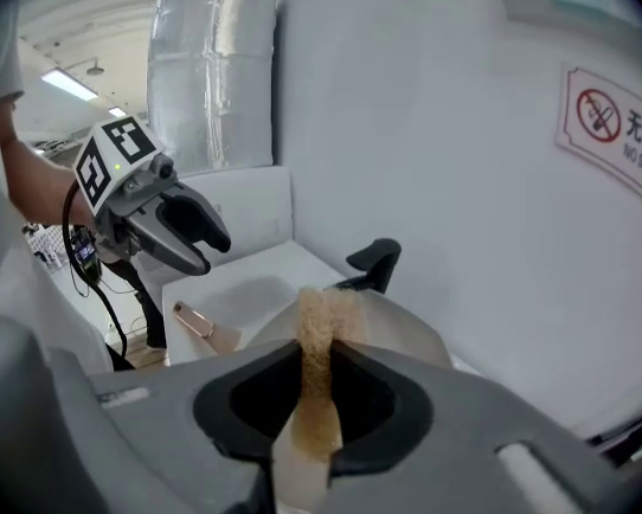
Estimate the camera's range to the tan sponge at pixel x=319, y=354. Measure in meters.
approx. 0.099 meters

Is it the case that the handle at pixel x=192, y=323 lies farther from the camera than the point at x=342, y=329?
yes

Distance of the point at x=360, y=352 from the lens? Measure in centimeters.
approx. 8.5 centimeters

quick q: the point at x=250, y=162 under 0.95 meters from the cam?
yes

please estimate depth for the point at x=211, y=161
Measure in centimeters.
approx. 42.9 centimeters

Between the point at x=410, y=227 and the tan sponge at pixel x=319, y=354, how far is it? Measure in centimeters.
approx. 28.3 centimeters

